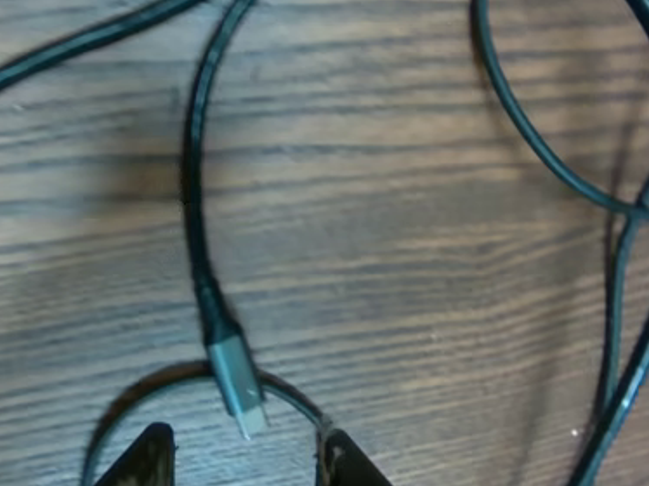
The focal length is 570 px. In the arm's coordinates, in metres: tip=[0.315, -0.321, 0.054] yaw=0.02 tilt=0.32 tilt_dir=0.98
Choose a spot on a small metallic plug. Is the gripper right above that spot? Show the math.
Small metallic plug: at (228, 351)
Going straight down, the gripper lands at: (209, 346)
Gap right in the picture ≈ 0.005 m
Gap up in the picture ≈ -0.001 m
Picture right, in the arm's axes = (cos(yaw), sin(yaw)) = (cos(0.02), sin(0.02)) = (1.000, 0.020)
Picture up, in the arm's axes = (-sin(yaw), cos(yaw)) = (-0.020, 1.000)
Move = gap right × picture right + gap up × picture up = 0.005 × (1.000, 0.020) + (-0.001) × (-0.020, 1.000) = (0.005, -0.001) m
Goal = tip + move = (0.315, -0.321) + (0.005, -0.001) = (0.320, -0.322) m
Length of the move = √(0.005² + (-0.001)²) = 0.005 m
Lined up (within 0.02 m)? 0.005 < 0.02, so yes
